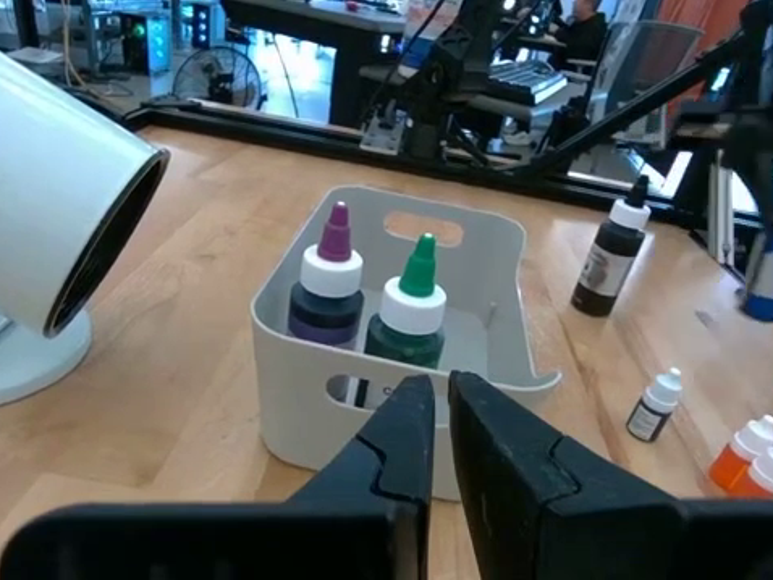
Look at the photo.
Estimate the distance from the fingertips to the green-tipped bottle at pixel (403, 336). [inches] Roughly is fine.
Around 4in, I'd say.
